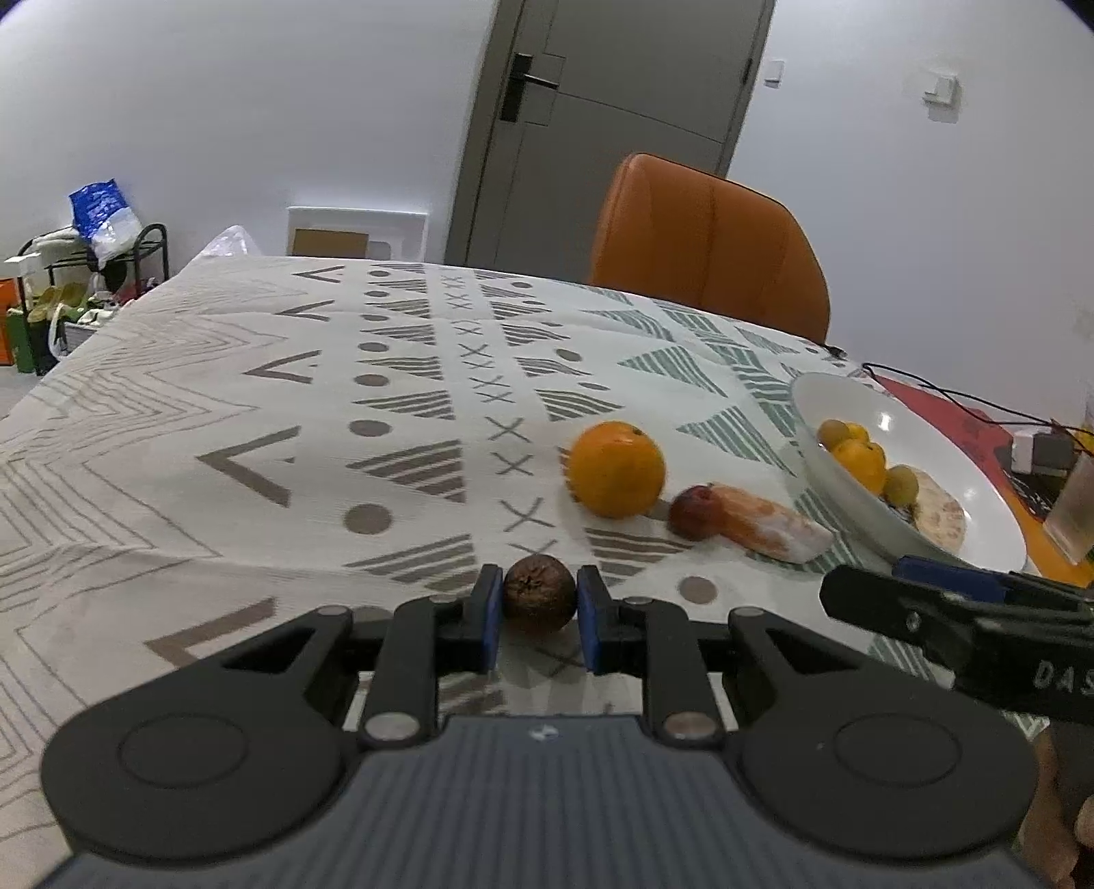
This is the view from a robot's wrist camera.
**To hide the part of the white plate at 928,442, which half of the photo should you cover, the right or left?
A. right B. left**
A. right

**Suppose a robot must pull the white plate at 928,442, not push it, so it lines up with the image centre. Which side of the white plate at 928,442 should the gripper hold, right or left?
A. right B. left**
B. left

